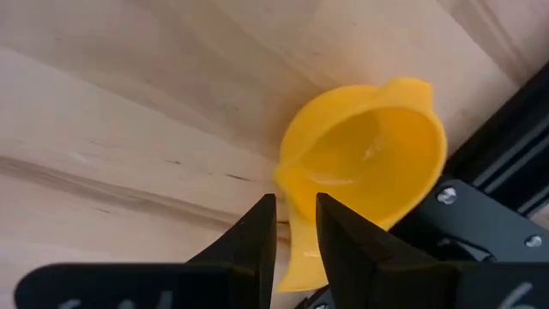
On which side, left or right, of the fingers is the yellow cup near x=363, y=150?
right

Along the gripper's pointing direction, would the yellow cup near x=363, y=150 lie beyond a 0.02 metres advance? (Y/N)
Y

